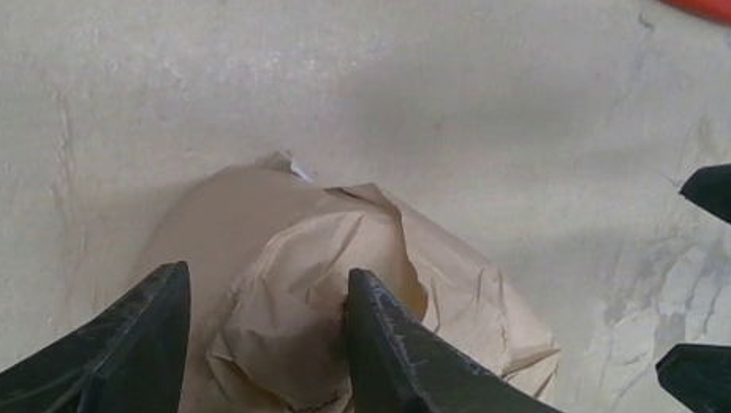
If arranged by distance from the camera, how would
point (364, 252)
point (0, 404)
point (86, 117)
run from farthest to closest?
point (86, 117) > point (364, 252) > point (0, 404)

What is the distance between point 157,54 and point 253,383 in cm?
14.5

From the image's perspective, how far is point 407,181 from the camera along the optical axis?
1.006ft

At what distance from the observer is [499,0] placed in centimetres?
31.6

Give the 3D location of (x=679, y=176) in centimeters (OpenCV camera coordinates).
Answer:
(16.9, -1.7, 38.6)

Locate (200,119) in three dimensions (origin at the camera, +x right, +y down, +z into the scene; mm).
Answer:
(-64, -34, 259)

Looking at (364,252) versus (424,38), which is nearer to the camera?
(364,252)

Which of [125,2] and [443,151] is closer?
[125,2]

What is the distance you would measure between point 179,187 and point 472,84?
14.1 centimetres

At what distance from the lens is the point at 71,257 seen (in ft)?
0.801

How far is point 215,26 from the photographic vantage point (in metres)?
0.257

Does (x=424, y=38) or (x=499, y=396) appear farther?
(x=424, y=38)

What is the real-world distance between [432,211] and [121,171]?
0.139 metres

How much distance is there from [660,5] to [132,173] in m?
0.282

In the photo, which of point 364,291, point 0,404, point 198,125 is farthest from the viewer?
point 198,125

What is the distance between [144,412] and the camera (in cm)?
9.7

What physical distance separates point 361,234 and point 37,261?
14.2 centimetres

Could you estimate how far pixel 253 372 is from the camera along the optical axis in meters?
0.150

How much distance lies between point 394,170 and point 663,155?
164 millimetres

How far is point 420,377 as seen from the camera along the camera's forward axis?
8.7 cm

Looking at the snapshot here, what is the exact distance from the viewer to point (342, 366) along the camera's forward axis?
155mm

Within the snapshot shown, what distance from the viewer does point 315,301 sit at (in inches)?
6.01

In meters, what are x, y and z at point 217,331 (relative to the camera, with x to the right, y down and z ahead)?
(-0.033, 0.027, 0.149)
